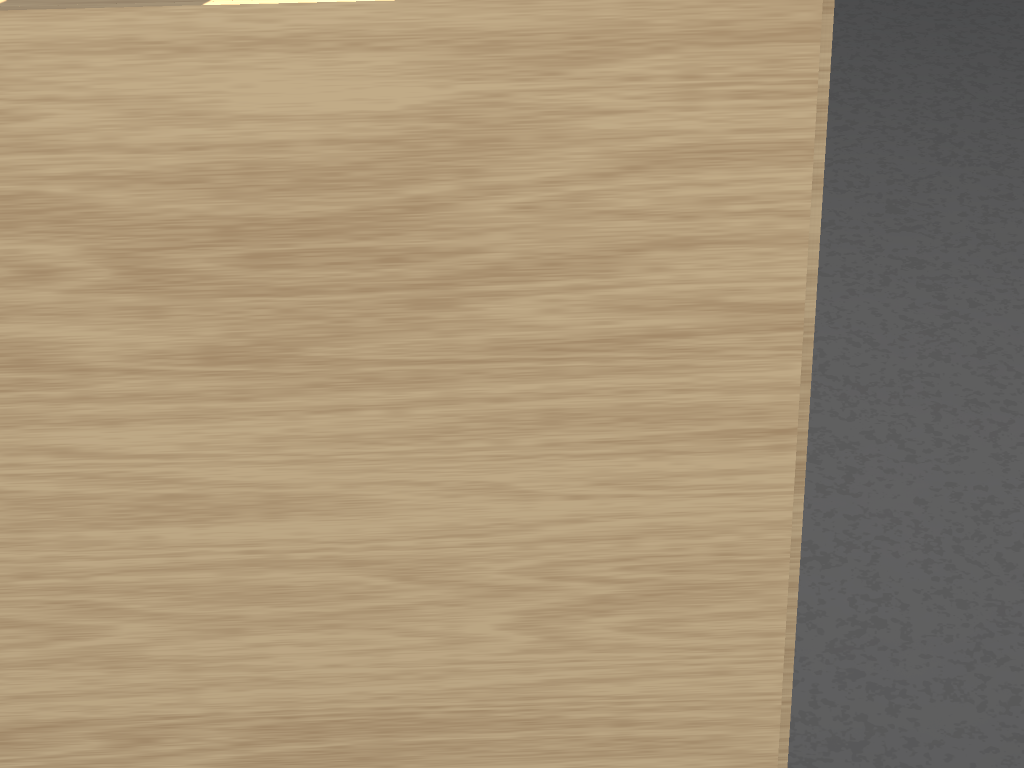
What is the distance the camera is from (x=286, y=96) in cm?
106.2

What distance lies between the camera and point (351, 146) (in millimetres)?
1075

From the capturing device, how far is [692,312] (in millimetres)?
1126

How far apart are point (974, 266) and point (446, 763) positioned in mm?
1017

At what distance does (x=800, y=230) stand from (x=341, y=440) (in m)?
0.23

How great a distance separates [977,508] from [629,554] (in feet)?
2.25

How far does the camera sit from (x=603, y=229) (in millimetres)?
1102

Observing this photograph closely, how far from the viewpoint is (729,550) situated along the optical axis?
1194 millimetres

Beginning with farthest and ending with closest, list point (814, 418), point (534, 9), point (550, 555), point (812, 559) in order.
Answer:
point (814, 418) > point (812, 559) > point (550, 555) > point (534, 9)

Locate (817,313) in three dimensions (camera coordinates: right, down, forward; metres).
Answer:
(0.252, -0.058, 2.064)

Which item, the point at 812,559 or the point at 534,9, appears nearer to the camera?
the point at 534,9

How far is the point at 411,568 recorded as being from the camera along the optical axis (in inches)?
46.89

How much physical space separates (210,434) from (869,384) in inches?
36.23

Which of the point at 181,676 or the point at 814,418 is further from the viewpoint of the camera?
the point at 814,418

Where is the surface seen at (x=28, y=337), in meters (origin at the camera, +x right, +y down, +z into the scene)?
(-0.216, -0.021, 1.117)

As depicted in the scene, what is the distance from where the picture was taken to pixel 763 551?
1.20 meters

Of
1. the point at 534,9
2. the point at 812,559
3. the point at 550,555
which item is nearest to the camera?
the point at 534,9

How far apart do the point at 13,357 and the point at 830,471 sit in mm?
873

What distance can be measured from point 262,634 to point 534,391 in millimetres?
187

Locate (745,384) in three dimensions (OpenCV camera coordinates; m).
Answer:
(0.107, 0.000, 1.146)

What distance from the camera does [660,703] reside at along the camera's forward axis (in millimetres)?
1240

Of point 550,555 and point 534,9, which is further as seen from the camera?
point 550,555

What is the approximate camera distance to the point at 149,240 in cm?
109.4
